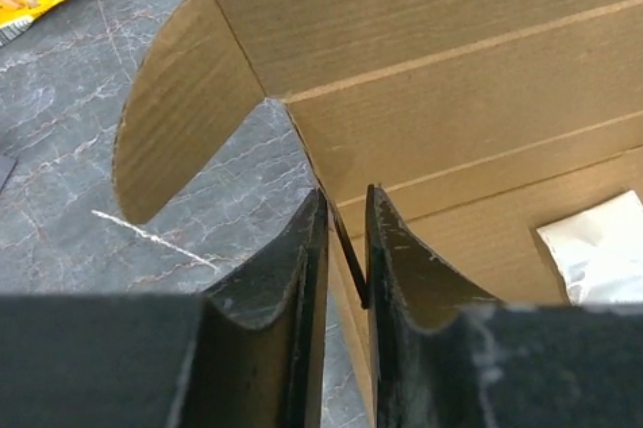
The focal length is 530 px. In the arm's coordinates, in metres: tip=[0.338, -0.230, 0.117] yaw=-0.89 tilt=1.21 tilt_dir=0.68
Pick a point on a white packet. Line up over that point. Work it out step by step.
White packet: at (611, 249)
Where the gripper would land: (351, 252)
Error right in the image ≈ 0.117 m
Error up in the image ≈ -0.001 m
Image right, in the arm's axes = (cos(yaw), sin(yaw)) = (cos(-0.89), sin(-0.89)) = (0.629, -0.777)
Image up, in the arm's axes = (-sin(yaw), cos(yaw)) = (0.777, 0.629)
Move = error right * image right + error up * image up = 0.117 * (0.629, -0.777) + (-0.001) * (0.777, 0.629) = (0.073, -0.092) m
New position = tip + move = (0.338, -0.230) + (0.073, -0.092) = (0.411, -0.322) m
Distance to move = sqrt(0.073^2 + (-0.092)^2) = 0.117 m
Lined up before the move (within 0.02 m)? 0.117 >= 0.02, so no
